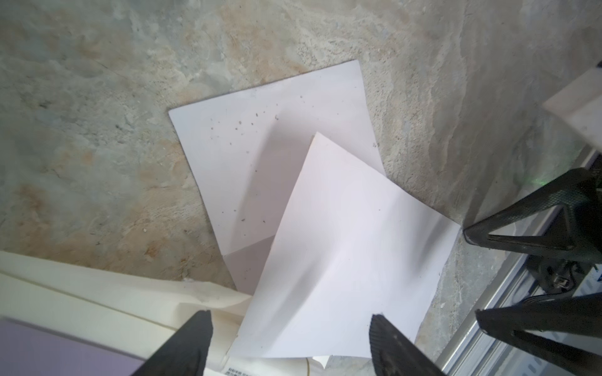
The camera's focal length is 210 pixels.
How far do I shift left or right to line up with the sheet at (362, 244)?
The TCP must translate sideways to align with the sheet at (362, 244), by 54mm right.
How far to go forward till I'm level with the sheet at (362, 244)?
The gripper's remaining advance to be level with the sheet at (362, 244) is 61mm.
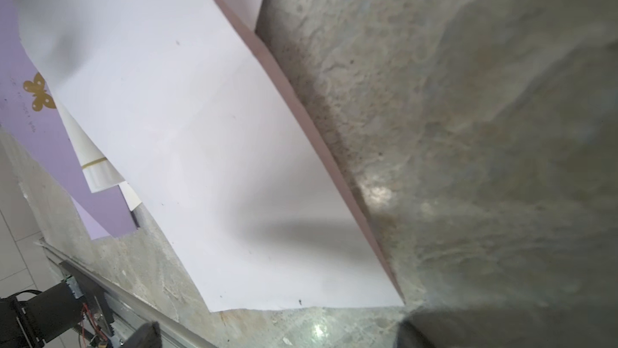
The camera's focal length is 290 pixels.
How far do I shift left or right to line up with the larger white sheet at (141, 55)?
The TCP must translate sideways to align with the larger white sheet at (141, 55), by 46mm left.
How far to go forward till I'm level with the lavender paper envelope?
The gripper's remaining advance to be level with the lavender paper envelope is 135mm.
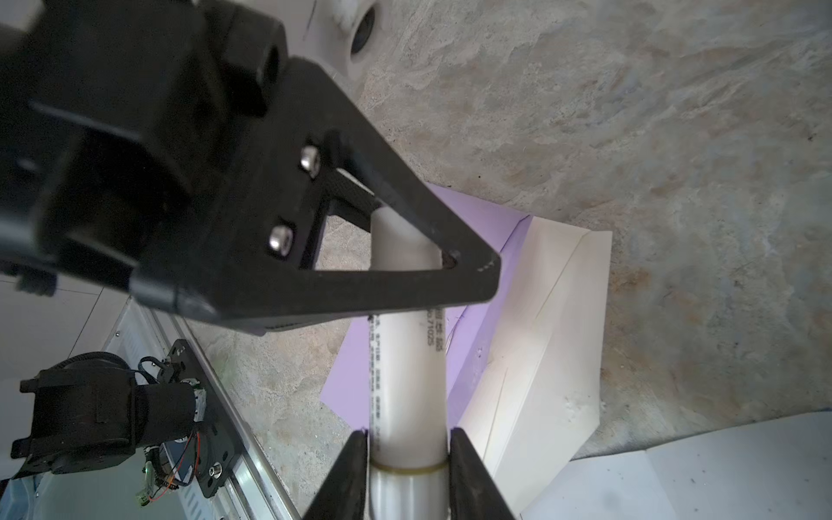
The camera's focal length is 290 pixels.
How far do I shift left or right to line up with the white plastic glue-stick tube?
The TCP must translate sideways to align with the white plastic glue-stick tube, by 3mm right.
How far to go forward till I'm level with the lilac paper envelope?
The gripper's remaining advance to be level with the lilac paper envelope is 173mm.
